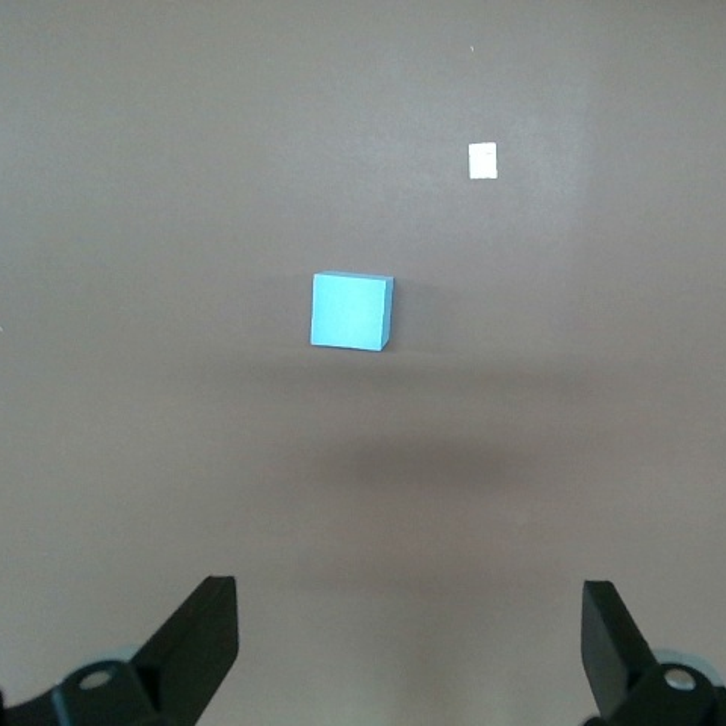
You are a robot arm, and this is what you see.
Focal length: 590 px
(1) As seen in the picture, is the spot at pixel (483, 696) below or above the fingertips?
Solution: Below.
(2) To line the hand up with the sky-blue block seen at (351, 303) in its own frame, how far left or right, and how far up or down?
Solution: Left by 2.8 inches, up by 3.5 inches.
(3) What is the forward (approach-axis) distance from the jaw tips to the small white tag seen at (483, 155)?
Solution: 14.9 inches.
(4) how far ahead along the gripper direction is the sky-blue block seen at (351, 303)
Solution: 12.9 inches.
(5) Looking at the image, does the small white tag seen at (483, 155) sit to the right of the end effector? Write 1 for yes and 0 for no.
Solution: 1
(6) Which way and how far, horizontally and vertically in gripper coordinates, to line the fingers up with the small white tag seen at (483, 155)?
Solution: Right by 1.6 inches, up by 8.7 inches.
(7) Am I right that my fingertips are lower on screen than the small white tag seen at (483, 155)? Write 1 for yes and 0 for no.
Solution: 1.
